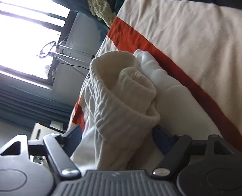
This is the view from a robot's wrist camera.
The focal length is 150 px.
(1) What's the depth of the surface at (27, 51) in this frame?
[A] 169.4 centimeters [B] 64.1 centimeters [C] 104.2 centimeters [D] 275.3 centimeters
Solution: A
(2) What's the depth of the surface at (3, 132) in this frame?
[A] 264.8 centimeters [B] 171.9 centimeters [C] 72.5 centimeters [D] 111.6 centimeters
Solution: B
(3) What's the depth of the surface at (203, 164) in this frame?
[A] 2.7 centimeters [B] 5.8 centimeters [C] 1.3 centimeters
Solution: B
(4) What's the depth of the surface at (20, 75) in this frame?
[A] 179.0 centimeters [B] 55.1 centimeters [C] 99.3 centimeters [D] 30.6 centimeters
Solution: A
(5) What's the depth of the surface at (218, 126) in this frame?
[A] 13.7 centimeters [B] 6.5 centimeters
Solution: A
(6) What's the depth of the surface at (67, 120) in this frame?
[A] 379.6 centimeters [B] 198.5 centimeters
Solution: B
